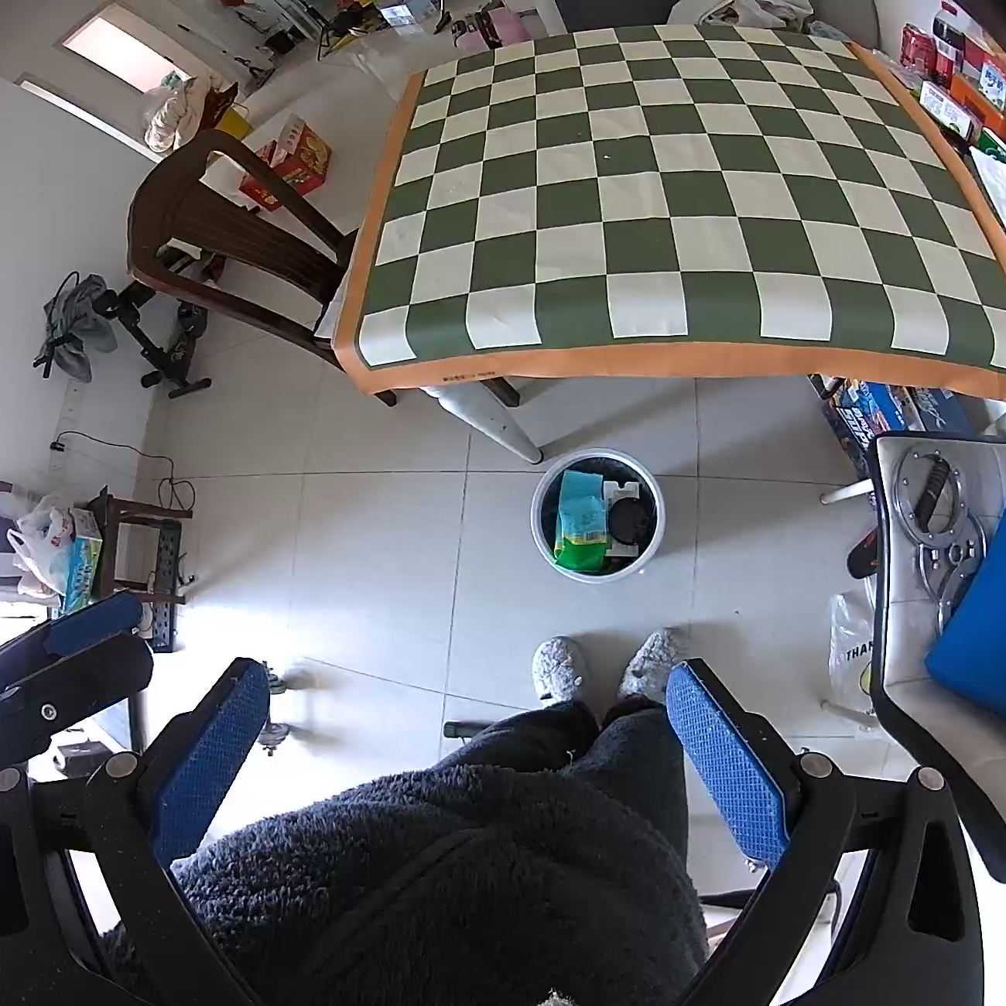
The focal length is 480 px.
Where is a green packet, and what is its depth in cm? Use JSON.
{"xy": [581, 522], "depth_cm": 85.8}
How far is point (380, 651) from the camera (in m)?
1.31
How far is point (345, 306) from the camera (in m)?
0.55
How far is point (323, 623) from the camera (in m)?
1.41
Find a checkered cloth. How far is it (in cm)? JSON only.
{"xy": [688, 202], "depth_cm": 39.0}
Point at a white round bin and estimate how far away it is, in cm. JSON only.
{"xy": [537, 516], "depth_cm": 90.0}
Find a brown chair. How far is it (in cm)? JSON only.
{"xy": [223, 225], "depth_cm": 74.9}
